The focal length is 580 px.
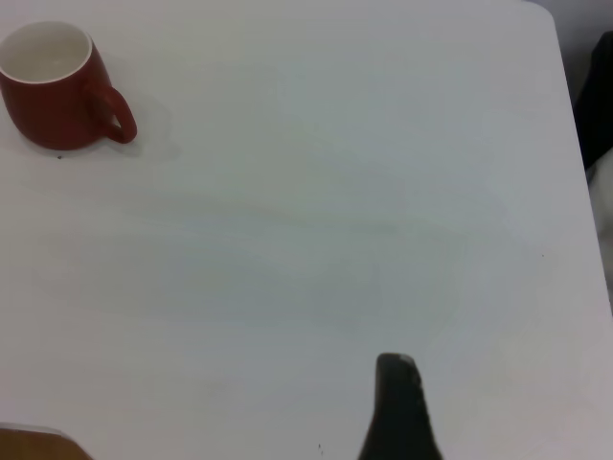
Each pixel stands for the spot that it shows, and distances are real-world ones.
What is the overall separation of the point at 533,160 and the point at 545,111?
7.0 centimetres

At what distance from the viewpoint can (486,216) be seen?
55.1 centimetres

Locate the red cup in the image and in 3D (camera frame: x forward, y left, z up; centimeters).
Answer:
(53,91), at (48.8, 20.6, 11.9)

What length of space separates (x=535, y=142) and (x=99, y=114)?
0.427 m

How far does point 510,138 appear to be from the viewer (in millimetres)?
600

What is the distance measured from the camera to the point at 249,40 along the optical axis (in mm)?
644

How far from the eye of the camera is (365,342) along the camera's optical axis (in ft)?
1.580

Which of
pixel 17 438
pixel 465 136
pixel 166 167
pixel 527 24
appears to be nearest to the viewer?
pixel 17 438

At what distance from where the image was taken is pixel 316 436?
44.2 cm

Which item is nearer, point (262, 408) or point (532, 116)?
point (262, 408)

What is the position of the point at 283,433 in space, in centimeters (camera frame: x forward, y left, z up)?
(44.2, 1.3, -15.0)

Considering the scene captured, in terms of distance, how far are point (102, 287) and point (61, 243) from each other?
0.188 feet

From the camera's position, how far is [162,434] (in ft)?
1.429

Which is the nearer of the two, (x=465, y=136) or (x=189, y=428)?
(x=189, y=428)

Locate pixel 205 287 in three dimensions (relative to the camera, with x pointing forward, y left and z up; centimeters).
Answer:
(49.6, 8.2, -4.4)

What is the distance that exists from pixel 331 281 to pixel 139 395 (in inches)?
7.13

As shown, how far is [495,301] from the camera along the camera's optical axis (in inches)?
19.97

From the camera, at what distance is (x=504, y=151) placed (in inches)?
23.25
